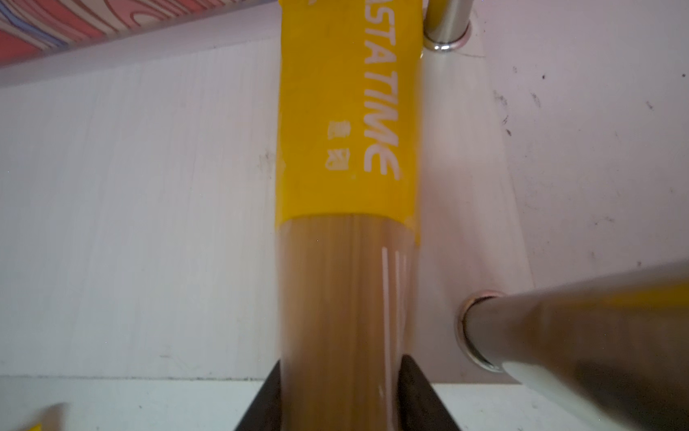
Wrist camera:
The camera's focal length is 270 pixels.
How far does the chrome leg at [446, 10] lie from the point of view of this shot in cm? -> 15 cm
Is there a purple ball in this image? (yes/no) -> No
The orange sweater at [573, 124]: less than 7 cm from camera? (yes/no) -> This photo doesn't show any orange sweater.
What's the extra depth of the spot at pixel [192, 140] beyond the spot at pixel [388, 25] in cm? -> 3 cm
